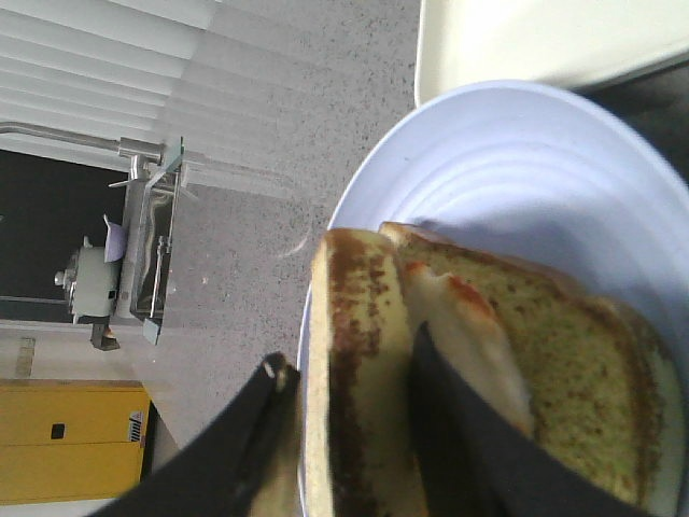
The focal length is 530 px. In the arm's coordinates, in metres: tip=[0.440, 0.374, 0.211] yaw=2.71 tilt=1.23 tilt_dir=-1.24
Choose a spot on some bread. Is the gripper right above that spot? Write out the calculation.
Bread: pixel (579, 354)
Spot straight below the gripper: (521, 400)
Gap right in the image ≈ 0.009 m
Gap up in the image ≈ 0.011 m
Image right, in the arm's axes = (cos(yaw), sin(yaw)) = (cos(2.71), sin(2.71)) = (-0.908, 0.418)
Image up, in the arm's axes = (-sin(yaw), cos(yaw)) = (-0.418, -0.908)
Move = gap right · image right + gap up · image up = 0.009 · (-0.908, 0.418) + 0.011 · (-0.418, -0.908) = (-0.013, -0.006) m
Goal = tip + move = (0.440, 0.374) + (-0.013, -0.006) = (0.427, 0.368) m
Distance to move = √((-0.013)² + (-0.006)²) = 0.014 m
Lined up (within 0.02 m)? 0.014 < 0.02, so yes
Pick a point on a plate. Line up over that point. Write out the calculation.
Plate: pixel (515, 167)
Spot straight below the gripper: (521, 400)
Gap right in the image ≈ -0.013 m
Gap up in the image ≈ 0.082 m
Image right, in the arm's axes = (cos(yaw), sin(yaw)) = (cos(2.71), sin(2.71)) = (-0.908, 0.418)
Image up, in the arm's axes = (-sin(yaw), cos(yaw)) = (-0.418, -0.908)
Move = gap right · image right + gap up · image up = -0.013 · (-0.908, 0.418) + 0.082 · (-0.418, -0.908) = (-0.022, -0.080) m
Goal = tip + move = (0.440, 0.374) + (-0.022, -0.080) = (0.418, 0.294) m
Distance to move = √((-0.022)² + (-0.080)²) = 0.083 m
Lined up before the move (within 0.02 m)? 0.083 ≥ 0.02, so no
